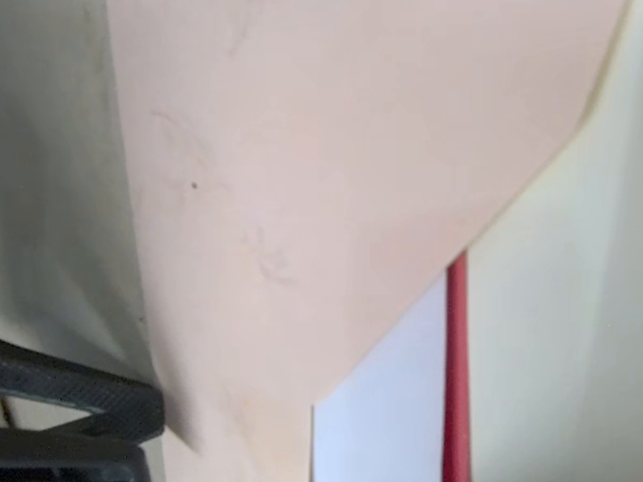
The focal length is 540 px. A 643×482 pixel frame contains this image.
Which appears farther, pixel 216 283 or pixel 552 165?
pixel 216 283

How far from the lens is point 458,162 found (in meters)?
0.076

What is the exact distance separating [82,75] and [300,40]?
74mm

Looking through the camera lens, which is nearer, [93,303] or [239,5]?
[239,5]

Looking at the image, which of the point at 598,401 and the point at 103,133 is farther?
the point at 103,133

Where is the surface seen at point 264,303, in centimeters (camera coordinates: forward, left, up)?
(11.2, 1.0, -1.2)

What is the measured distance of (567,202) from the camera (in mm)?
66

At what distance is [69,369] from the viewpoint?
147 millimetres

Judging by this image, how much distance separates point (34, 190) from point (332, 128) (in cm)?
12.1

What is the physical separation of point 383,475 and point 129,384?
79mm

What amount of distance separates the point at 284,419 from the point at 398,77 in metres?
0.069

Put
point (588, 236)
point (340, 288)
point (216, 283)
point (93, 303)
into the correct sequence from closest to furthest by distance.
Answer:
point (588, 236), point (340, 288), point (216, 283), point (93, 303)

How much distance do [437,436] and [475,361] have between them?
0.016m

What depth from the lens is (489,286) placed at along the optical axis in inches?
3.00

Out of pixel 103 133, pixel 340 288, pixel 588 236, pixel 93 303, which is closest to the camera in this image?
pixel 588 236

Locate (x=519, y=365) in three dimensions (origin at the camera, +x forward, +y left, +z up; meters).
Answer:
(0.075, -0.029, -0.017)

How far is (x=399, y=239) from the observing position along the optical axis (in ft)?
0.282

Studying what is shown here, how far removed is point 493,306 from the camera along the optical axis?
0.250 feet

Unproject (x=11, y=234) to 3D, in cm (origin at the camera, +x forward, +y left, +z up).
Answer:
(20.1, 9.5, 0.0)

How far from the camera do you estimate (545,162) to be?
0.067 m

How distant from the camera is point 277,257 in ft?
0.351

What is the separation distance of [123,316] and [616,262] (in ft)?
0.429

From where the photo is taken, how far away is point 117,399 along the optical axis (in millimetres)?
149
